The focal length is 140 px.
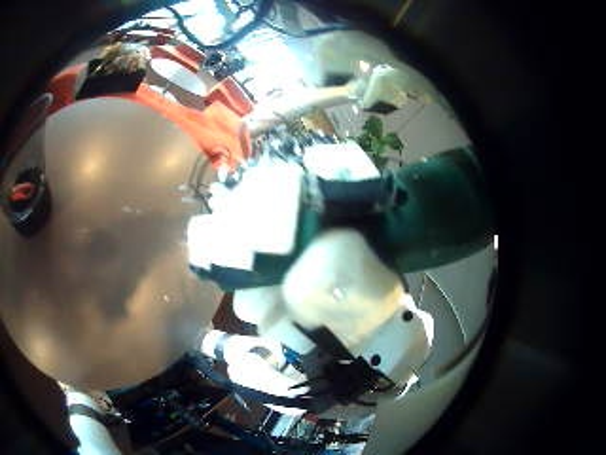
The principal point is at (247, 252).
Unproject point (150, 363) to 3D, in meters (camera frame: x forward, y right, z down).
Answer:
(0.251, -0.240, 0.278)

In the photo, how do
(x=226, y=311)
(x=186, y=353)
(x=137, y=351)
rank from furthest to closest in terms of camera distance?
1. (x=226, y=311)
2. (x=186, y=353)
3. (x=137, y=351)

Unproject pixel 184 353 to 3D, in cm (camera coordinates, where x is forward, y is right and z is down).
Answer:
(34.0, -18.0, 29.6)

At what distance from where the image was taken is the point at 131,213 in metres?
0.293

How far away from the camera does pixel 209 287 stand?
0.471 metres

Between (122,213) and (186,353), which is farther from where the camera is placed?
(186,353)

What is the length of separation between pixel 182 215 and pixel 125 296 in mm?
291

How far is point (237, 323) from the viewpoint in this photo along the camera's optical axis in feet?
5.477

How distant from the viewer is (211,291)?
1.557 ft

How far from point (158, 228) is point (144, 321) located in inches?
9.71

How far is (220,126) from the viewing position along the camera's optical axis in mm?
1344

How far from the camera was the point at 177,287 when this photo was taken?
373mm

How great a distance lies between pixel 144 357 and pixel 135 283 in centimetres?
18.7

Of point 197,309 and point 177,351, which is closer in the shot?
point 177,351

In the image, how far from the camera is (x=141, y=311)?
0.904 ft

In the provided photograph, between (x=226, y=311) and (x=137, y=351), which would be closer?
(x=137, y=351)

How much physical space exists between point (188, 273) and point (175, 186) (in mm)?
290

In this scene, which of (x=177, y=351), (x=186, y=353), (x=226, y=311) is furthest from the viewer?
(x=226, y=311)

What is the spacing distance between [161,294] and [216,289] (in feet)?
0.669

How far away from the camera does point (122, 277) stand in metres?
0.255

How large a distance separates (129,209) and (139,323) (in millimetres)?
283

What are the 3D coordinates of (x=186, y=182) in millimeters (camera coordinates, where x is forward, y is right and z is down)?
(455, -214, -250)

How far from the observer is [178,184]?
16.84 inches
